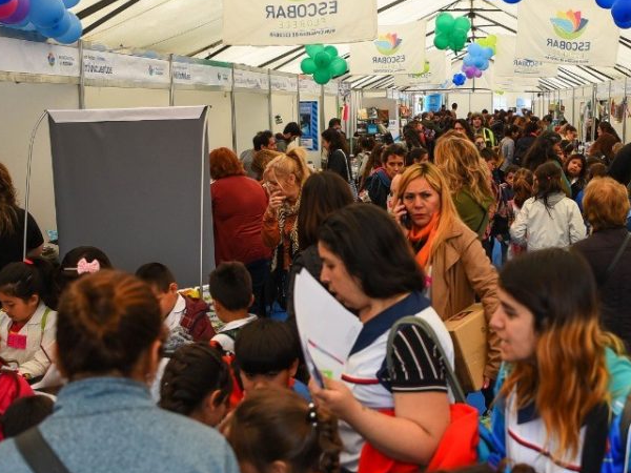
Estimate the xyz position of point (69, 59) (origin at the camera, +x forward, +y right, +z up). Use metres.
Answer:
(6.71, -1.90, 1.39)

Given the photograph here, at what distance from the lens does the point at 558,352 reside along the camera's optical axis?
1.66 meters

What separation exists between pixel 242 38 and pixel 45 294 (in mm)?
2692

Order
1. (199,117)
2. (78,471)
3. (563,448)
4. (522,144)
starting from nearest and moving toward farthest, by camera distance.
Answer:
(78,471)
(563,448)
(199,117)
(522,144)

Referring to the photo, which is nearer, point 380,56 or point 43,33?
point 43,33

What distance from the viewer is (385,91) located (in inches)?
1242

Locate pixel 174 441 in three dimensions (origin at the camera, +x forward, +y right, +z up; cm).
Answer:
(139, -23, -34)

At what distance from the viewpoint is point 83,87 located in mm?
6971

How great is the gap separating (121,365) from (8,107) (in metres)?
6.25

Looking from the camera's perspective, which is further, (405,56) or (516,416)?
(405,56)

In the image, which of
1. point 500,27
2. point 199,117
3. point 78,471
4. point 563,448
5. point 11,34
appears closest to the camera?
point 78,471

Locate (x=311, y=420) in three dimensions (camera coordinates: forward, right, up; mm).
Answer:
(1857, -6, -423)

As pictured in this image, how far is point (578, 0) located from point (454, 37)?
649 cm

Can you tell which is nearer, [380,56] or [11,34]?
[11,34]

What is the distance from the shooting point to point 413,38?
12424 mm

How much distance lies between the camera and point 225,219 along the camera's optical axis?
5.72m

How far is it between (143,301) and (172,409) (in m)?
1.06

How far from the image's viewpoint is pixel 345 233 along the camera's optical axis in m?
2.10

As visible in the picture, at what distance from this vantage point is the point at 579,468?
164 cm

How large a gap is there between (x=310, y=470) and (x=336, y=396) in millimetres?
174

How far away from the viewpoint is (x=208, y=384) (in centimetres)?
249

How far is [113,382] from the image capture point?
1.42 meters

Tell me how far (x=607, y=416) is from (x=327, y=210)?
6.89ft
